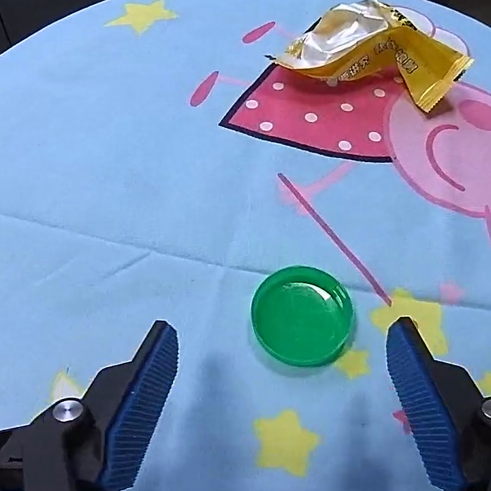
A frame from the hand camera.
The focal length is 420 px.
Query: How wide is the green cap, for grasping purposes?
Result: Approximately 3.9 cm
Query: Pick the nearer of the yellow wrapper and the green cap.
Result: The green cap
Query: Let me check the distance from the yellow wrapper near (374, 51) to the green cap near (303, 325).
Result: Approximately 15.9 cm
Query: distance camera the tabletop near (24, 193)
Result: Approximately 17.7 cm
